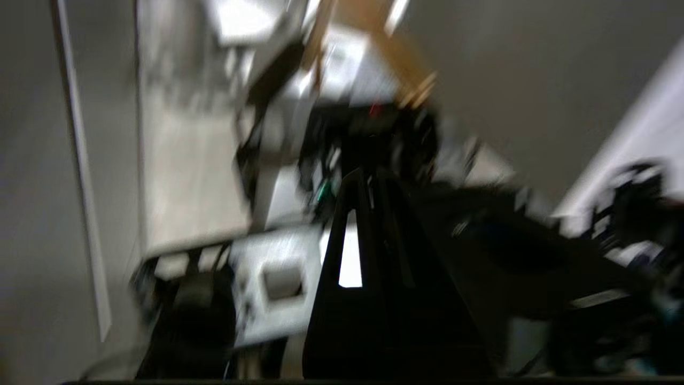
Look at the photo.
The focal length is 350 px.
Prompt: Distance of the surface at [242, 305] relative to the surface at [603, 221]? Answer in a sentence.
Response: As the crow flies, the surface at [603, 221] to the surface at [242, 305] is 53.7 centimetres.

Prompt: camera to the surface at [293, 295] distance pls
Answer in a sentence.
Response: The z-distance from the camera to the surface at [293, 295] is 44.2 centimetres.

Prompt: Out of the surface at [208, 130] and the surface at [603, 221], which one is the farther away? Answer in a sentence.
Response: When the surface at [208, 130] and the surface at [603, 221] are compared by camera distance, the farther is the surface at [208, 130].

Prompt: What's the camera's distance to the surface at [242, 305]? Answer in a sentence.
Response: Relative to the camera, the surface at [242, 305] sits at a depth of 43.4 centimetres.

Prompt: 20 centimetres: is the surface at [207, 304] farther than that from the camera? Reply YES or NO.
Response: YES

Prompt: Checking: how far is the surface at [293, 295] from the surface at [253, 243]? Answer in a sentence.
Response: The direct distance between the surface at [293, 295] and the surface at [253, 243] works out to 8.6 centimetres.

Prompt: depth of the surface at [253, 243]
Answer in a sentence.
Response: The surface at [253, 243] appears at a camera distance of 41.9 centimetres.

